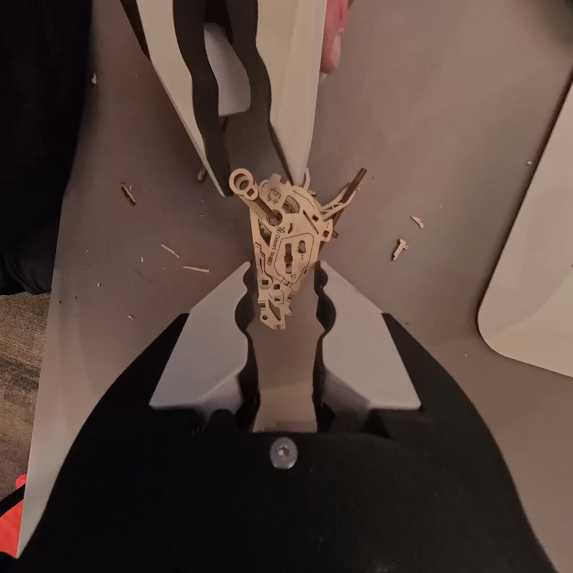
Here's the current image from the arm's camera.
* **pixel (x=23, y=306) or pixel (x=466, y=426) farther away:** pixel (x=23, y=306)
* **lens-to-pixel (x=212, y=56) distance:** 12.0cm
* **camera range to pixel (x=423, y=366):** 7.2cm
* **measured depth of pixel (x=440, y=23):** 16.9cm
* **depth at pixel (x=325, y=250):** 19.9cm
